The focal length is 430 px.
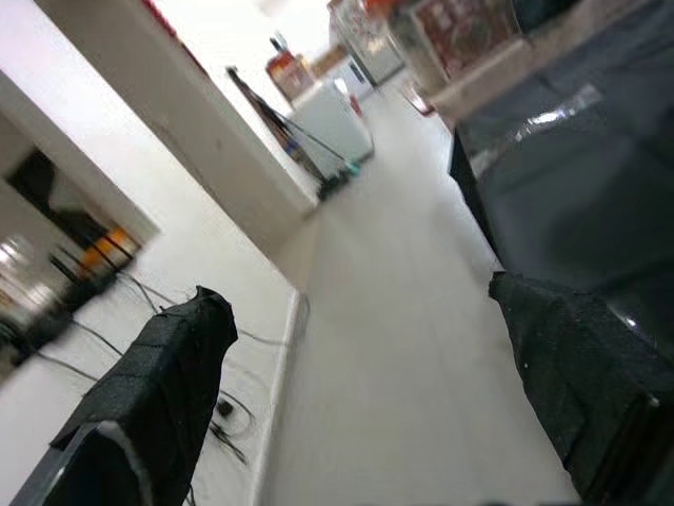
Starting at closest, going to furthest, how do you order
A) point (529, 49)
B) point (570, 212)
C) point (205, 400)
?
1. point (205, 400)
2. point (570, 212)
3. point (529, 49)

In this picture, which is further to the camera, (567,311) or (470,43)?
(470,43)

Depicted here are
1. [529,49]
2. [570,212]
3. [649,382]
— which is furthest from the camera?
[529,49]

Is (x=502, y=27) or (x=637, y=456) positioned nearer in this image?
(x=637, y=456)

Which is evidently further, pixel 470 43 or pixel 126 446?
pixel 470 43

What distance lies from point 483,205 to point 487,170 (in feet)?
0.263

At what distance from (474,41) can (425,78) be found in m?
0.138

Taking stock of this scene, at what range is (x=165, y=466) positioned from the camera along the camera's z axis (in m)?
0.068

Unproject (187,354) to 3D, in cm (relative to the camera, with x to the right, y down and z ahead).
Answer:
(-2.9, 1.8, 7.9)

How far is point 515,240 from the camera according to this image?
45.0 centimetres

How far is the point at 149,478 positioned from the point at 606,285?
36.0 centimetres

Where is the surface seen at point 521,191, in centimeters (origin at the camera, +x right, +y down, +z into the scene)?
(21.7, -7.7, 50.8)

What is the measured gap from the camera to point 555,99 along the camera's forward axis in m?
0.625

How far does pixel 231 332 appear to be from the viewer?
10.3 cm

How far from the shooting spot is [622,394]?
62mm

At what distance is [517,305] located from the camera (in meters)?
0.093

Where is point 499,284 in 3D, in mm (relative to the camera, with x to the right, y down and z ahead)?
(39, 7, 104)

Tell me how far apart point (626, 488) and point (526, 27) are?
1104 millimetres

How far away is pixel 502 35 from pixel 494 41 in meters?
0.022

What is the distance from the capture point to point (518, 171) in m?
0.547

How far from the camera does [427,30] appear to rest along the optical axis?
3.304 ft

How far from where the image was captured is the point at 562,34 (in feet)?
3.098

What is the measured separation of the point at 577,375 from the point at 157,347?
73mm
